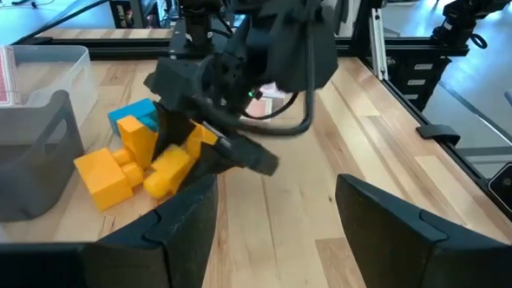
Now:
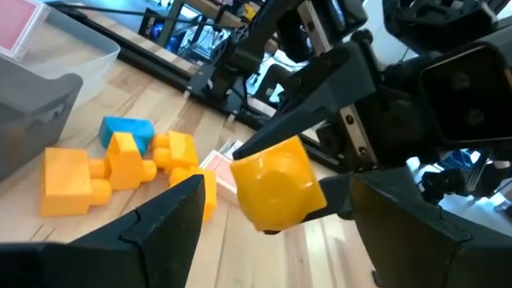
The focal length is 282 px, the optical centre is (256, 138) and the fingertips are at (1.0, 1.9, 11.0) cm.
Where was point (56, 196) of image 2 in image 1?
[100, 191]
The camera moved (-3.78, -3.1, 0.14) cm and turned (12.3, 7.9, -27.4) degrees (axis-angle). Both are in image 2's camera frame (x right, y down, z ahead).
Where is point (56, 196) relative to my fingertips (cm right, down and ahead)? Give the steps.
Same point in image 1: (100, 191)
Lens distortion: small
Corrected for the turn = (100, 191) rotated by (-12.3, -7.9, 27.4) degrees = (15, 162)
Shift in x = 15 − 56 = -41 px
Pixels from centre = 15 − 256 = -241 px
Depth = (focal length × move right − pixels from centre × move ahead) ÷ shift = (282 × (-3.78) − (-241) × 0.14) ÷ (-41) = (-1065.96 − (-33.74)) ÷ (-41) = -1032.22 ÷ (-41) = 25.2 cm
Right of the camera ≈ -18.1 cm
Down from the camera ≈ 5.3 cm
From the fingertips = (right, down, depth) − fingertips = (-18.1, 5.3, 25.2) − (1.0, 1.9, 11.0) = (-19.1, 3.4, 14.2) cm
Between the fingers? no
